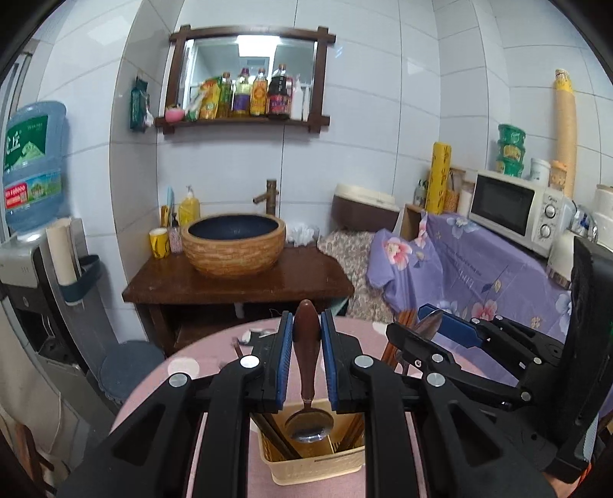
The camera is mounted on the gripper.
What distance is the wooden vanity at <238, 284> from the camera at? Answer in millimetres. 726
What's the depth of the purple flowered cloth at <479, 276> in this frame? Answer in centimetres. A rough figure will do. 72
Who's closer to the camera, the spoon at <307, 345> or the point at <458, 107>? spoon at <307, 345>
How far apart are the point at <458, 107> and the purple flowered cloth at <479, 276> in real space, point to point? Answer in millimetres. 919
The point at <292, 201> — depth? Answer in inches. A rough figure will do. 43
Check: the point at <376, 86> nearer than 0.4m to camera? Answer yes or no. no
